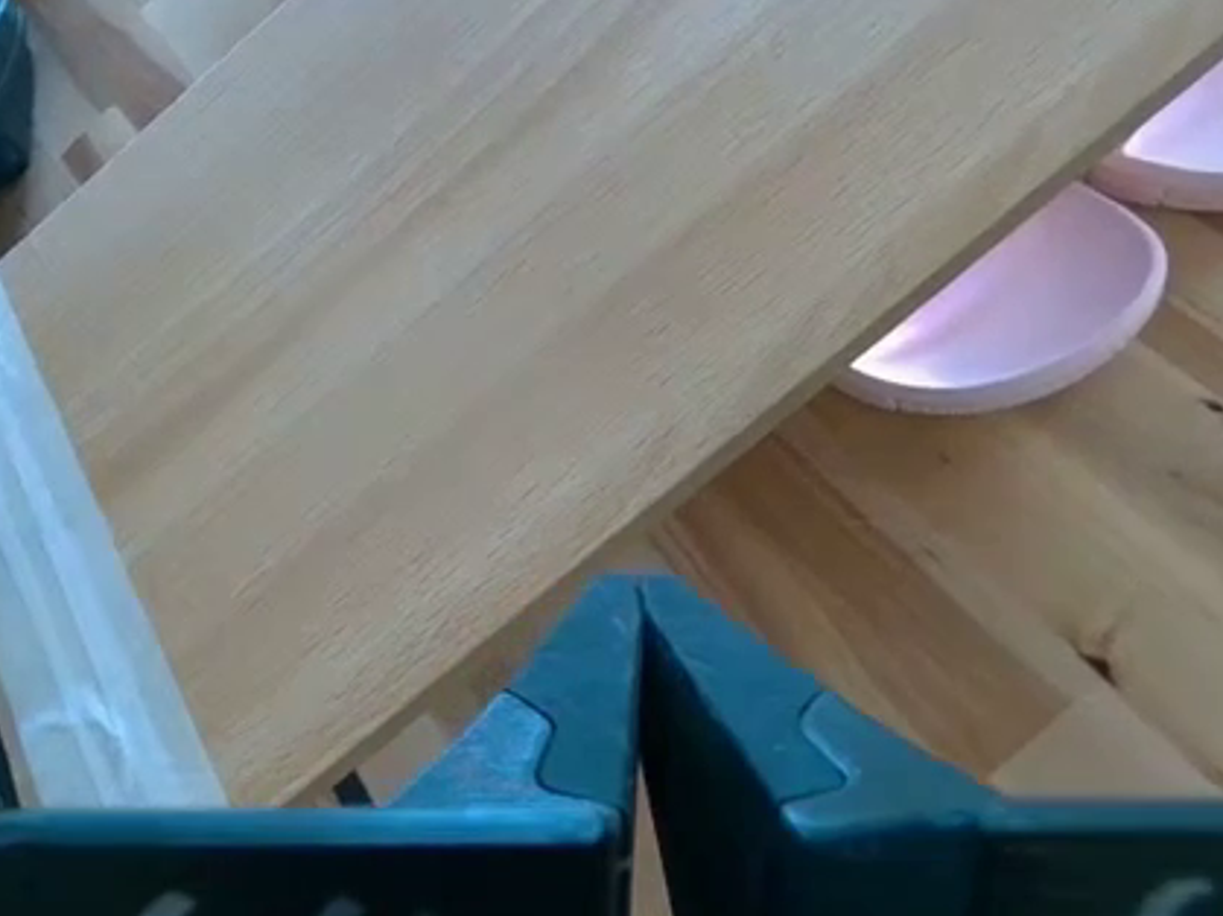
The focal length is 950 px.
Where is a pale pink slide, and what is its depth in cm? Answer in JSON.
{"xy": [1049, 301], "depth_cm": 29.8}
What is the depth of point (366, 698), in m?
0.202
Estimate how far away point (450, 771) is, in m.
0.062
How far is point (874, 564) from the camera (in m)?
0.310
